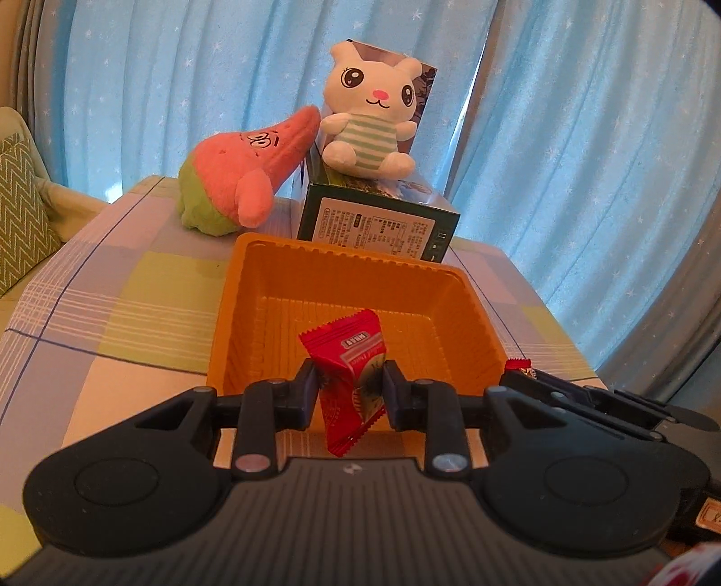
[request] I'd like to know how much farther the spot at (x=157, y=183) is than the spot at (x=79, y=329) from where the camera is. In millimetres, please.
[reply] 281
[request] What's the depth of the spot at (x=114, y=248) in this frame (millimetres)?
[reply] 362
[request] As seen in the photo, which lies farther from the camera: the spot at (x=224, y=48) or the spot at (x=275, y=319)?
[reply] spot at (x=224, y=48)
[request] What is the true 3D distance from the spot at (x=172, y=68) to the spot at (x=79, y=329) (millimetres)?
[reply] 700
[request] In three-dimensional space, how far apart are the spot at (x=157, y=183) and the spot at (x=224, y=48) (millimetres)?
[reply] 338
